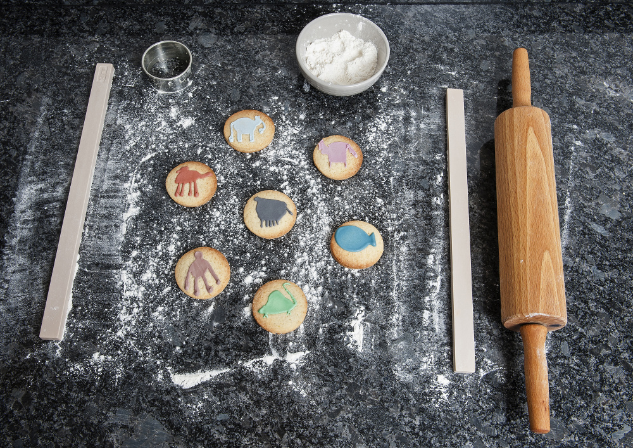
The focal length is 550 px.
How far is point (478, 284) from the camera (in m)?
0.631
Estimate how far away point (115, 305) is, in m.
0.624
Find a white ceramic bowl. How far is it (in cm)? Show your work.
Pixel: (329, 31)
Edges: (296, 47), (388, 50)
Span in pixels = sqrt((388 - 296)**2 + (50 - 47)**2) = 92 px
Real span ~ 11.1 cm
Depth = focal length * real span / span in pixels = 550 * 11.1 / 92 = 66.4 cm
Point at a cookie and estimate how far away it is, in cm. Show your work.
Pixel: (202, 272)
Edges: (176, 279), (230, 267)
Span in pixels = sqrt((230 - 176)**2 + (279 - 267)**2) = 55 px
Real span ~ 6.1 cm
Depth = focal length * real span / span in pixels = 550 * 6.1 / 55 = 61.0 cm
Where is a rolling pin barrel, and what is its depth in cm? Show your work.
Pixel: (529, 235)
Edges: (520, 48), (542, 431)
Span in pixels = sqrt((542 - 520)**2 + (431 - 48)**2) = 384 px
Real span ~ 40.5 cm
Depth = focal length * real span / span in pixels = 550 * 40.5 / 384 = 58.0 cm
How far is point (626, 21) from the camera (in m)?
0.725
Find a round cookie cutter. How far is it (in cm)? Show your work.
Pixel: (168, 66)
Edges: (158, 42), (177, 91)
Span in pixels = sqrt((177 - 158)**2 + (91 - 42)**2) = 53 px
Real span ~ 6.6 cm
Depth = focal length * real span / span in pixels = 550 * 6.6 / 53 = 68.5 cm
